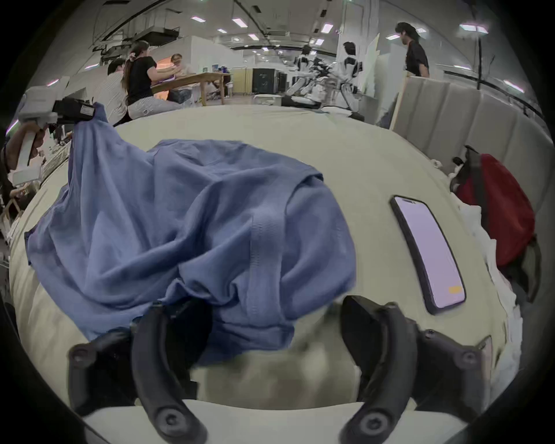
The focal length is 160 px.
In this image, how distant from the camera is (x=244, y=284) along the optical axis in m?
0.074

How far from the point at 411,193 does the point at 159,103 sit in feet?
6.406

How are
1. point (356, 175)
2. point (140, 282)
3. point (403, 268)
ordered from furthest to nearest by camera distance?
point (356, 175) > point (403, 268) > point (140, 282)

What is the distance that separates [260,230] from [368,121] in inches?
130.89

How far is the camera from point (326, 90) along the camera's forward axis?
2.626 m

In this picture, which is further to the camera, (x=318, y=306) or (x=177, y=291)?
(x=318, y=306)

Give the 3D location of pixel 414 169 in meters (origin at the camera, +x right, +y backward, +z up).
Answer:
(0.325, -0.291, 0.126)

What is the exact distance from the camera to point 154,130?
0.384 meters

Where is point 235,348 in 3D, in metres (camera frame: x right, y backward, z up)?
(-0.022, -0.067, -0.066)

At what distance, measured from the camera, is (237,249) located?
0.077 m

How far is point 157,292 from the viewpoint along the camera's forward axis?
0.074 meters

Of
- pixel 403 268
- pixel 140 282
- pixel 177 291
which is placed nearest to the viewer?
pixel 177 291

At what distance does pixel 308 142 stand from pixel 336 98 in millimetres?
3410

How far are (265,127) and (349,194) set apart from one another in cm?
29.2

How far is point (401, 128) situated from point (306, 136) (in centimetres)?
63.2

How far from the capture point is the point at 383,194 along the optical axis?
0.199 metres

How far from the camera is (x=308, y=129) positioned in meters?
0.384

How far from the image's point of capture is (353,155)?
0.286m

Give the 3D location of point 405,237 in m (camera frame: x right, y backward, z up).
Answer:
(0.143, -0.149, -0.017)

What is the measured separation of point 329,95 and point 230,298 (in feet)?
12.791

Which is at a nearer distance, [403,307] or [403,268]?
[403,307]

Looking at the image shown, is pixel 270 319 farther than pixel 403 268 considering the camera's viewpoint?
No

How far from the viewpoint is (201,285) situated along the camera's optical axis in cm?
7.1
